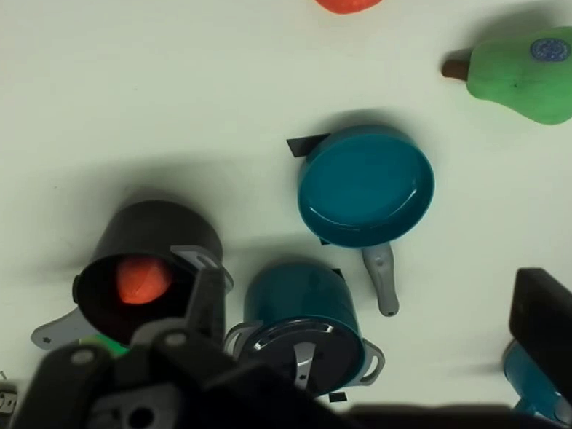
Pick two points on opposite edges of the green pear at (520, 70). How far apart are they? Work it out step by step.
Real size ~ 6.1 cm
Endpoints: (514, 35), (529, 119)
Apparent size = sqrt((529 - 514)**2 + (119 - 35)**2) = 85 px
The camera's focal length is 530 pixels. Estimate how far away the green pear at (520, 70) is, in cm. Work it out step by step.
Distance from the camera = focal length * real size / apparent size = 530 * 6.1 / 85 = 38.0 cm
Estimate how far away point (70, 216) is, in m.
0.485
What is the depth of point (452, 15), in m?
0.387
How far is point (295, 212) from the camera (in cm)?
48.6
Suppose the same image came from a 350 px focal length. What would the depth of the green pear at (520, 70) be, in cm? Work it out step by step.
Distance from the camera = focal length * real size / apparent size = 350 * 6.1 / 85 = 25.1 cm
